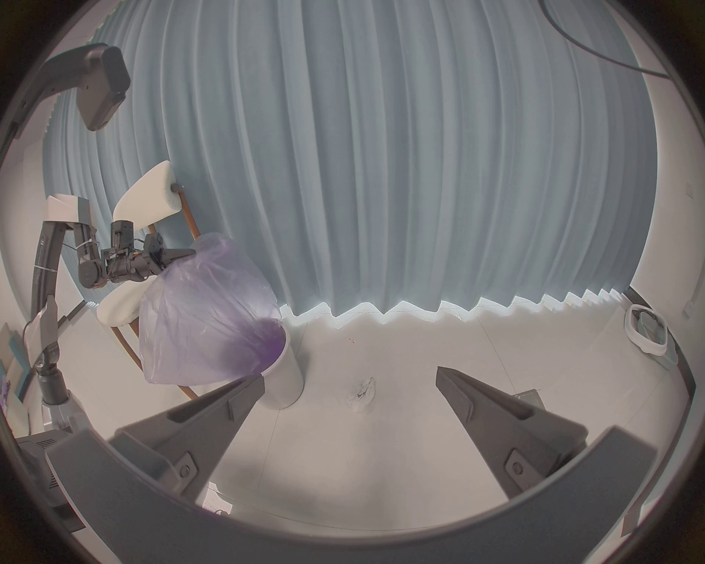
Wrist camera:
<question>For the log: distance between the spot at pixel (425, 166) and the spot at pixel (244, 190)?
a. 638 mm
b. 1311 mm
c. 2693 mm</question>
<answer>a</answer>
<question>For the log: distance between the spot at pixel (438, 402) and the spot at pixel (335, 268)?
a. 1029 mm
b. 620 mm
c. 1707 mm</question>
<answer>b</answer>
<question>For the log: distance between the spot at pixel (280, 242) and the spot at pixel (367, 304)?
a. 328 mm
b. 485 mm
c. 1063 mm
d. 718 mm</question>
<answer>b</answer>
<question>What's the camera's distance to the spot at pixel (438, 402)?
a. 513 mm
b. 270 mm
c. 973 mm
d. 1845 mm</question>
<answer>a</answer>
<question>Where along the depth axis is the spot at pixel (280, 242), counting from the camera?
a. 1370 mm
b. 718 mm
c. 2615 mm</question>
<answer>b</answer>
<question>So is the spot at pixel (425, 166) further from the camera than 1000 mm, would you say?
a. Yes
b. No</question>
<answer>b</answer>
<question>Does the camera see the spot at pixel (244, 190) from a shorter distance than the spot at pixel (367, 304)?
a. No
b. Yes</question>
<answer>b</answer>
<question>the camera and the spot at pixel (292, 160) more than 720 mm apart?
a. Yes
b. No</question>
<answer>b</answer>
